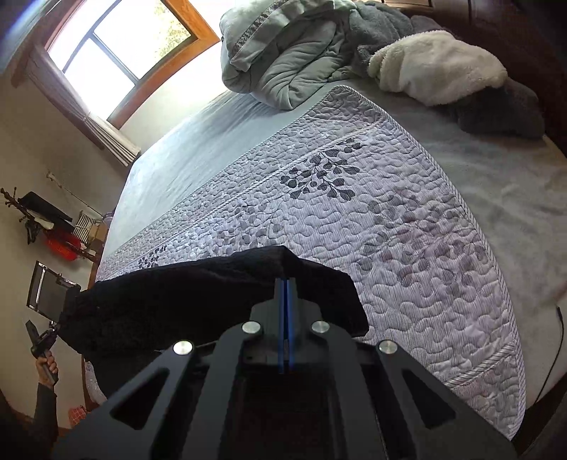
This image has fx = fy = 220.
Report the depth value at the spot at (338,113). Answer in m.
0.470 meters
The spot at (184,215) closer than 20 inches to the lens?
no
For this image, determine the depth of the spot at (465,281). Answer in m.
0.207 meters
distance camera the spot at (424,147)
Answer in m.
0.326 meters
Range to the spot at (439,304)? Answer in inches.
8.6 inches
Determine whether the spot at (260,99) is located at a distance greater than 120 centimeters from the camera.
no
